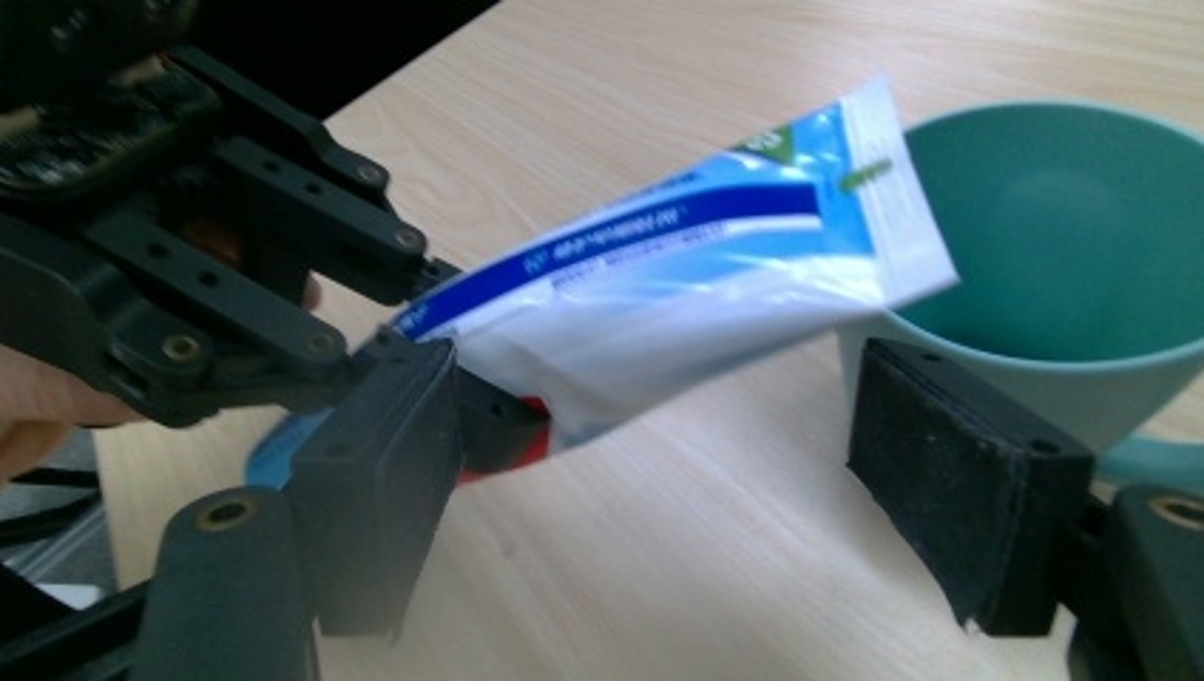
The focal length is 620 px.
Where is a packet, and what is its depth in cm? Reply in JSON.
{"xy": [779, 242], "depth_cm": 9.5}
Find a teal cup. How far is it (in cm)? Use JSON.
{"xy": [1063, 180], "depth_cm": 17.2}
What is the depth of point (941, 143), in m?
0.173
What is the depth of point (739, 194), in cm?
10.1
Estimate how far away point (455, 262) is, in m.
0.354
